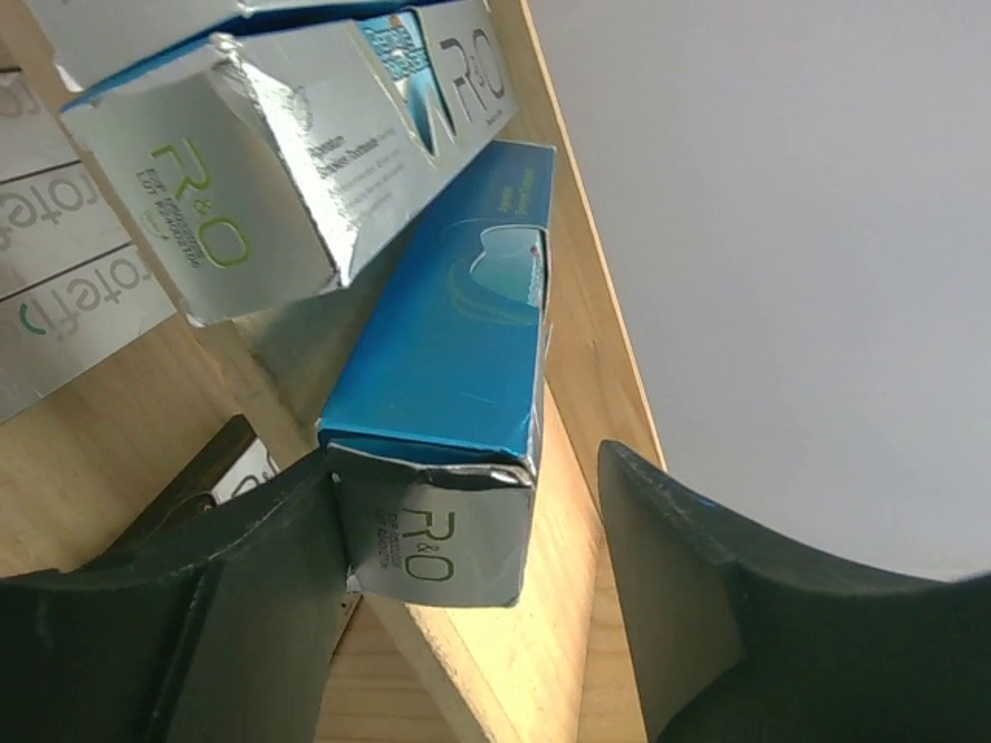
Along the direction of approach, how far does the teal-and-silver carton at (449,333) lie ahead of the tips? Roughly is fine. About 1 centimeter along the axis.
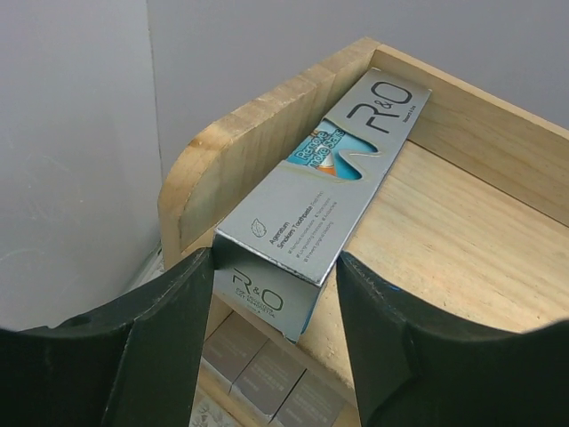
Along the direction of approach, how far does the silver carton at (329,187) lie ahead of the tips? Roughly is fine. About 3 centimeters along the axis.
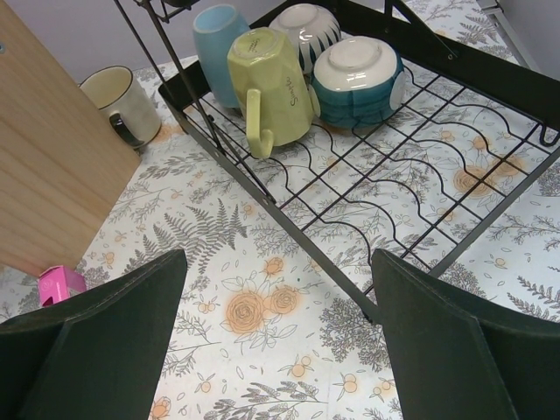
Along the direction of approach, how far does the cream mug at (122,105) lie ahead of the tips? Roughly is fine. About 31 centimeters along the axis.
